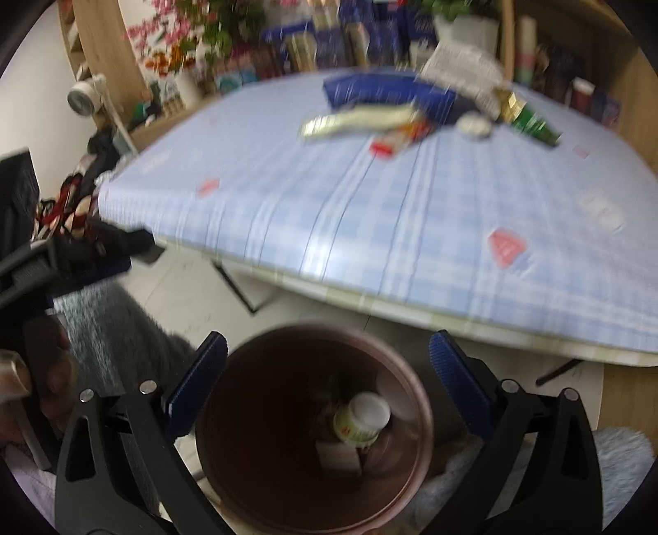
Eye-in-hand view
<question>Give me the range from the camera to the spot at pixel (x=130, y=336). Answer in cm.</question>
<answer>Around 22.9 cm.</answer>
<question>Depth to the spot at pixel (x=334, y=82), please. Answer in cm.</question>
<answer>That's 24.5 cm.</answer>
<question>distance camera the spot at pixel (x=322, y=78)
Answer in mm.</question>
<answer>It's 482 mm away.</answer>
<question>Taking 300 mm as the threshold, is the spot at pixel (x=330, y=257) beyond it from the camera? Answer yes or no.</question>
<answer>No.</answer>
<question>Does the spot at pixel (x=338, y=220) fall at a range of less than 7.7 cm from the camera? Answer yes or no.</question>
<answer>No.</answer>
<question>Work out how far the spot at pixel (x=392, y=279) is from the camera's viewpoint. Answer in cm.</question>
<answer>Maybe 14.2 cm.</answer>
